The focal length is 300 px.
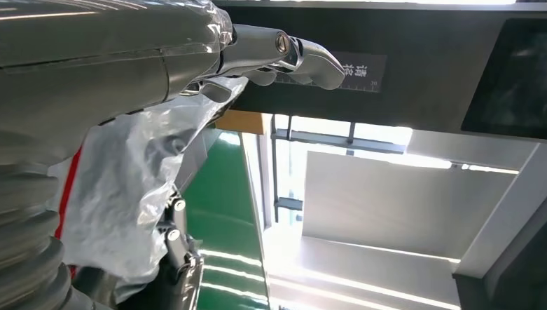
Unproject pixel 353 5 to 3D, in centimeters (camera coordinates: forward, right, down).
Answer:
(32.0, 8.3, -15.6)

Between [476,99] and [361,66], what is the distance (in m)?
0.13

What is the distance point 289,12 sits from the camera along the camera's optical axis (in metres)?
0.34

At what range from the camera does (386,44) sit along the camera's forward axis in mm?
326

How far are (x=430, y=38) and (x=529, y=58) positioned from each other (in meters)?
0.09

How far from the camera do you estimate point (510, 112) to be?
0.33 meters

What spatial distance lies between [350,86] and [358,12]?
0.263 feet

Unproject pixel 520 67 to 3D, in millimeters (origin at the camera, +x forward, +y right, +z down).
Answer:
(305, 244, -86)

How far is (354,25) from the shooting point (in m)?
0.33

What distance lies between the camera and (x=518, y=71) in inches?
12.10

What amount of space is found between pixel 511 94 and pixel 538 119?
0.04 metres

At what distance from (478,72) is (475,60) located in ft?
0.04

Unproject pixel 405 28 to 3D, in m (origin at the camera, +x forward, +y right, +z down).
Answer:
(0.313, 0.134, -0.129)

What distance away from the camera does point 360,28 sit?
1.067ft

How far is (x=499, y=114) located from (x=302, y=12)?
0.788 ft

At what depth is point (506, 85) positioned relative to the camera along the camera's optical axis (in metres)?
0.32

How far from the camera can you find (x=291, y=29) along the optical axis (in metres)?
0.35

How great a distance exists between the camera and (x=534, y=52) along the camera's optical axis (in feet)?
0.97
